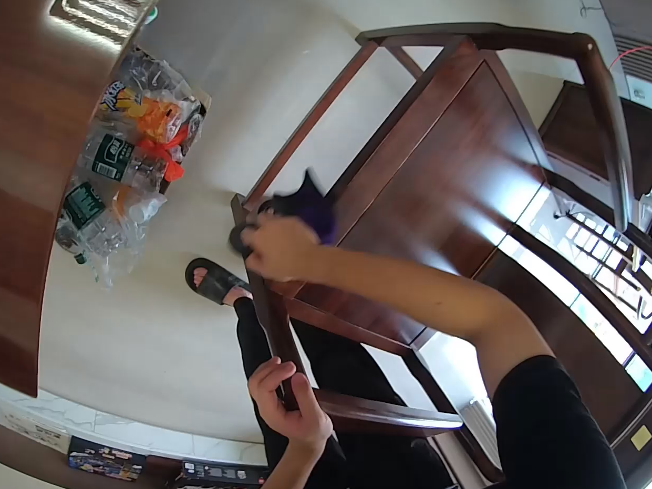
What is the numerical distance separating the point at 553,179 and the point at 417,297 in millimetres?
622

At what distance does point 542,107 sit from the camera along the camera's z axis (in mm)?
1104

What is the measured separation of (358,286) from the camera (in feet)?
1.27

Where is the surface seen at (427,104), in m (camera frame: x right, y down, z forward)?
(0.167, -0.224, 0.469)

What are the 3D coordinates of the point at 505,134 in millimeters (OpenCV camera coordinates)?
(374, -228, 568)

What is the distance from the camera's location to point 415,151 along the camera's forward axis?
1.683 ft

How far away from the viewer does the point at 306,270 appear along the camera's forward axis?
1.429ft

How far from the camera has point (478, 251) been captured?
0.72 m

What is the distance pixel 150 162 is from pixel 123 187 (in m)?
0.06

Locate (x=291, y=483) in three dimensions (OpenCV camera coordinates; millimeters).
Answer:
(-38, 308, 332)

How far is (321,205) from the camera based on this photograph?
49.2cm

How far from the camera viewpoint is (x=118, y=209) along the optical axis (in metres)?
0.43

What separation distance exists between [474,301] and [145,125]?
0.49 m

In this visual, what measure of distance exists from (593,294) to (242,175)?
3.037 ft

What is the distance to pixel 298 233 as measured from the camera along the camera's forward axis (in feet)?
1.49

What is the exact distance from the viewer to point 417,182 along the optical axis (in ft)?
1.82

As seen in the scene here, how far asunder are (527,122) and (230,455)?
1.94 meters
